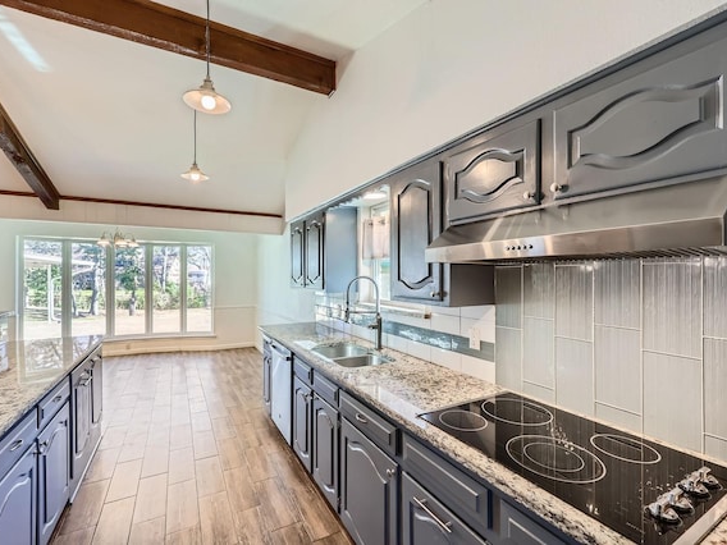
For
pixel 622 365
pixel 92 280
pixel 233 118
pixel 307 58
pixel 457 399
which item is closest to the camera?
pixel 622 365

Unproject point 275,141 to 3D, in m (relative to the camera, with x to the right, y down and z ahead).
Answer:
(-0.96, -1.44, 4.01)

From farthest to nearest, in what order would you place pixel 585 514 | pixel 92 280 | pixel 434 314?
pixel 92 280, pixel 434 314, pixel 585 514

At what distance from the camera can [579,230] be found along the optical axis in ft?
3.59

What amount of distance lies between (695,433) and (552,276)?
700 mm

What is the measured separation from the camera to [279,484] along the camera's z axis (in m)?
2.58

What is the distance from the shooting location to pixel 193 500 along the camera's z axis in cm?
239

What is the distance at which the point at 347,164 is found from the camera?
280cm

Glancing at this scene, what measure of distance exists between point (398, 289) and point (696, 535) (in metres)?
1.49

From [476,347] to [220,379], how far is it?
13.9 ft

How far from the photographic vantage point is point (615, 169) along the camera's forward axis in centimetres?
108

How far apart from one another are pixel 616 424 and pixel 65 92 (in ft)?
14.3

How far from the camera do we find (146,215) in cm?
479

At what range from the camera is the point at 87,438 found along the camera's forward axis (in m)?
2.63

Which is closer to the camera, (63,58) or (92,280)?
(63,58)

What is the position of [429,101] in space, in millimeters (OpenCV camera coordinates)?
(345, -894, 1918)

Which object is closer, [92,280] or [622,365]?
[622,365]

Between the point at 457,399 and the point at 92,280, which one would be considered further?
the point at 92,280

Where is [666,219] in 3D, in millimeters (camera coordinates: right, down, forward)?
(751, -132, 915)

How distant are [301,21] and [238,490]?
3173 millimetres

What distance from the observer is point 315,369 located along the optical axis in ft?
7.73

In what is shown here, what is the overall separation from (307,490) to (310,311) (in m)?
2.30

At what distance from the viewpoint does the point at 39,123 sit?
333 centimetres
